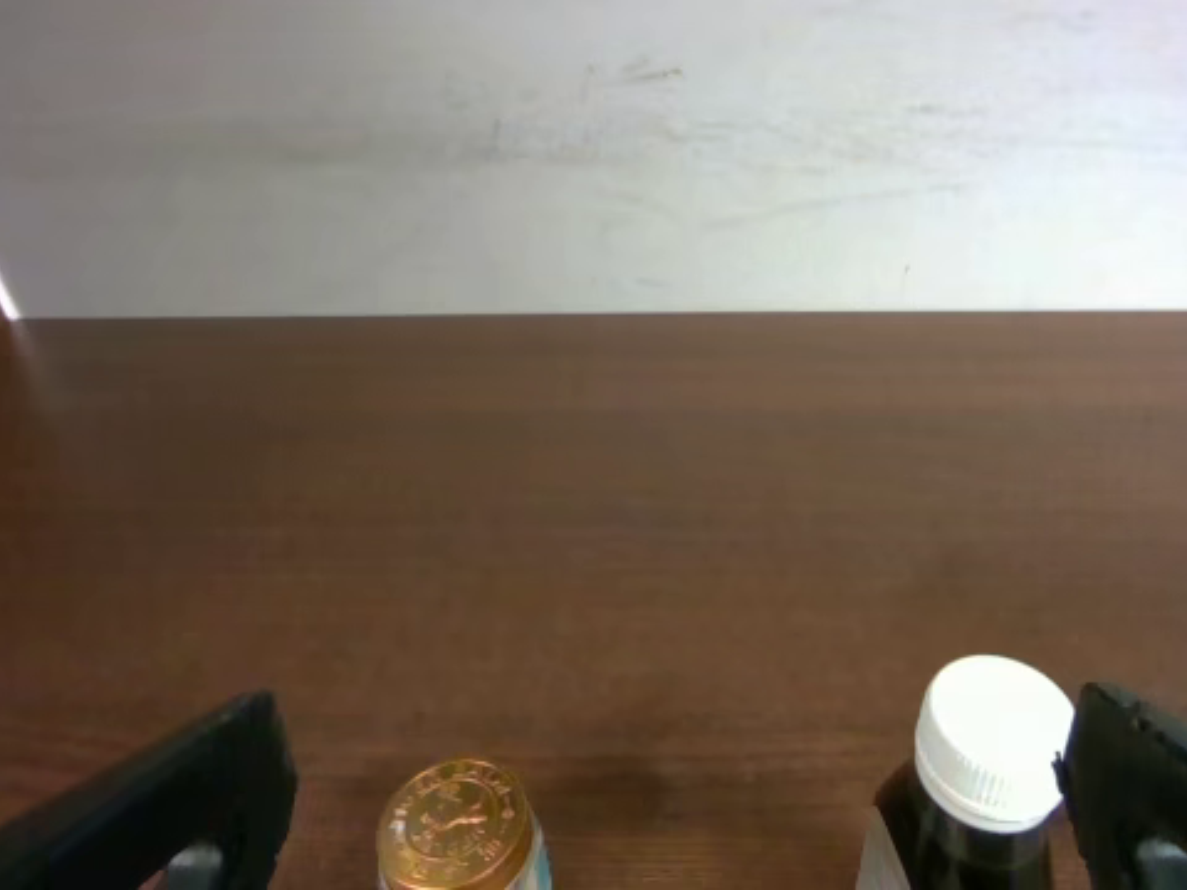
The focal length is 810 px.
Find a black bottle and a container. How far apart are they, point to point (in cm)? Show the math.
Black bottle: at (965, 802), depth ≈ 15.7 cm
Container: at (461, 841), depth ≈ 20.1 cm
Gap across the image ≈ 11.5 cm
Depth gap = 20.1 - 15.7 = 4.4 cm
Total distance = √(gap across the image² + depth gap²) = √(11.5² + 4.4²) = 12.3 cm
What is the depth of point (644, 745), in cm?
28.6
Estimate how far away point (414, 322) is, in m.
0.61
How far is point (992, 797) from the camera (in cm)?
15.3
